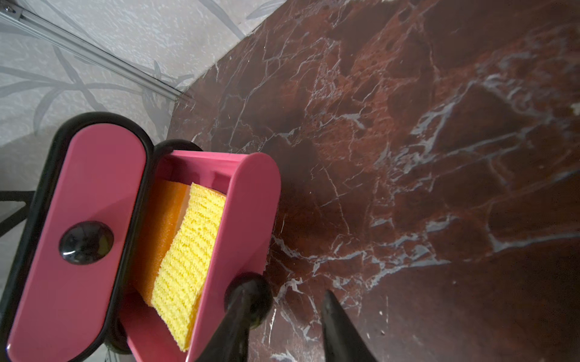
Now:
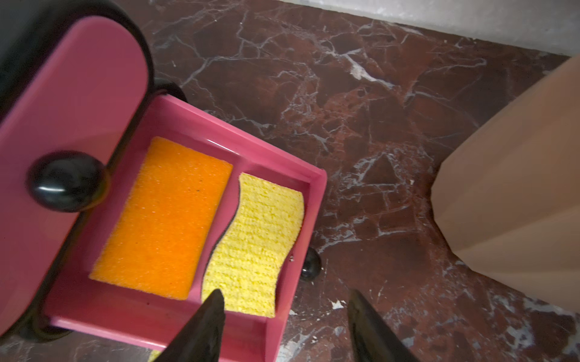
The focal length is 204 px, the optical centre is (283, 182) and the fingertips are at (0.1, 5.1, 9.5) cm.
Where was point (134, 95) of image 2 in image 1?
[135, 164]
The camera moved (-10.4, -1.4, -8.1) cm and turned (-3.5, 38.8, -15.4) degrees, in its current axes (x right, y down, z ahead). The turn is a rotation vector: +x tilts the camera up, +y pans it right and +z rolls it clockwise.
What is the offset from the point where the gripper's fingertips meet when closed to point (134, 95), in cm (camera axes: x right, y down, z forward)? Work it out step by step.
In image 1: (135, 164)
Lens distortion: small
Without the rotation = (135, 164) rotated by (3.5, -38.8, 15.4) degrees = (-420, -62)
Parallax in x = -420 - 134 = -554 px
Pixels from centre = -420 - 283 = -703 px
Depth = (focal length * move right - pixels from centre * move ahead) / parallax = (204 * (-10.4) - (-703) * (-8.1)) / (-554) = (-2121.6 - 5694.3) / (-554) = -7815.9 / (-554) = 14.1 cm
Right of the camera ≈ -10.3 cm
Down from the camera ≈ -5.7 cm
Offset = (right, down, depth) - fingertips = (-10.3, -5.7, 14.1) - (0.1, 5.1, 9.5) = (-10.4, -10.8, 4.6) cm
Between the fingers? no
